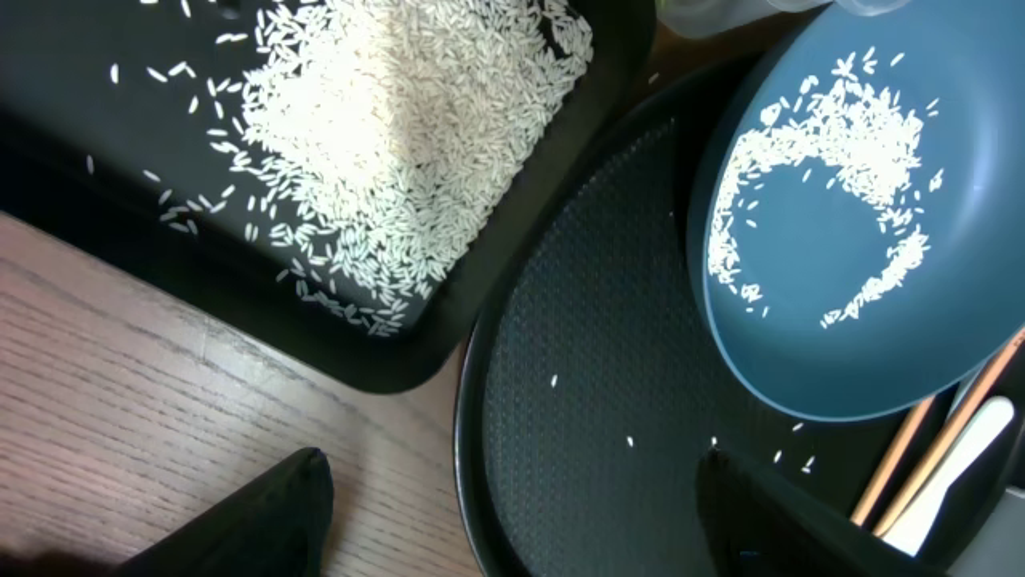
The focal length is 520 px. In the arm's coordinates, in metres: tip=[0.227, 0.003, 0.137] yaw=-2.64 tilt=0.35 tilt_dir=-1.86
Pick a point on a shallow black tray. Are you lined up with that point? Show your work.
Shallow black tray: at (69, 119)
Going straight down, the gripper lands at: (431, 299)
Gap right in the picture: about -0.130 m
Gap up in the picture: about 0.073 m
Picture right, in the arm's axes = (cos(yaw), sin(yaw)) = (cos(-2.64), sin(-2.64)) = (-0.877, -0.481)
Picture up, in the arm's axes = (-sin(yaw), cos(yaw)) = (0.481, -0.877)
Move = gap right * picture right + gap up * picture up = -0.130 * (-0.877, -0.481) + 0.073 * (0.481, -0.877) = (0.149, -0.001) m
New position = tip + move = (0.227, 0.003) + (0.149, -0.001) = (0.376, 0.002) m
Length of the move = sqrt(0.149^2 + (-0.001)^2) = 0.149 m
Lined up (within 0.02 m)? 0.149 >= 0.02, so no
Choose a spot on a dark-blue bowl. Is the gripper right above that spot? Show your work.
Dark-blue bowl: at (844, 371)
Going straight down, the gripper lands at: (431, 299)
Gap right in the picture: about 0.212 m
Gap up in the picture: about -0.043 m
Picture right, in the arm's axes = (cos(yaw), sin(yaw)) = (cos(-2.64), sin(-2.64)) = (-0.877, -0.481)
Picture up, in the arm's axes = (-sin(yaw), cos(yaw)) = (0.481, -0.877)
Move = gap right * picture right + gap up * picture up = 0.212 * (-0.877, -0.481) + (-0.043) * (0.481, -0.877) = (-0.207, -0.064) m
New position = tip + move = (0.227, 0.003) + (-0.207, -0.064) = (0.020, -0.061) m
Length of the move = sqrt((-0.207)^2 + (-0.064)^2) = 0.217 m
Lined up (within 0.02 m)? 0.217 >= 0.02, so no
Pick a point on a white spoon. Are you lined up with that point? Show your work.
White spoon: at (998, 407)
Going straight down, the gripper lands at: (431, 299)
Gap right in the picture: about 0.341 m
Gap up in the picture: about -0.080 m
Picture right, in the arm's axes = (cos(yaw), sin(yaw)) = (cos(-2.64), sin(-2.64)) = (-0.877, -0.481)
Picture up, in the arm's axes = (-sin(yaw), cos(yaw)) = (0.481, -0.877)
Move = gap right * picture right + gap up * picture up = 0.341 * (-0.877, -0.481) + (-0.080) * (0.481, -0.877) = (-0.338, -0.094) m
New position = tip + move = (0.227, 0.003) + (-0.338, -0.094) = (-0.111, -0.091) m
Length of the move = sqrt((-0.338)^2 + (-0.094)^2) = 0.351 m
Lined up (within 0.02 m)? 0.351 >= 0.02, so no
